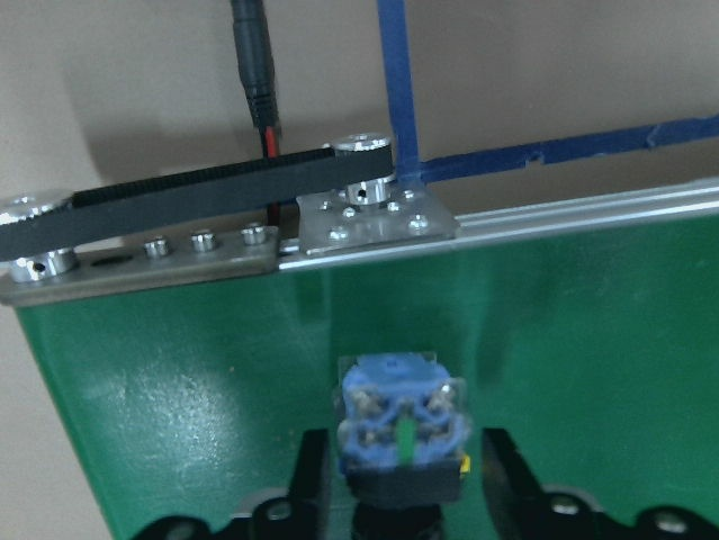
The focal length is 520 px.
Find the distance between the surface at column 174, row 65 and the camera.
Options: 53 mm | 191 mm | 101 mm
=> 191 mm
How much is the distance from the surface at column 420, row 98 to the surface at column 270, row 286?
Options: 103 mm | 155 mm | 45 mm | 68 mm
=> 103 mm
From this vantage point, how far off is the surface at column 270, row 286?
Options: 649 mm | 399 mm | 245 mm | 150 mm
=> 150 mm
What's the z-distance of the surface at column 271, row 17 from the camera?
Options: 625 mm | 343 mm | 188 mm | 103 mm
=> 188 mm
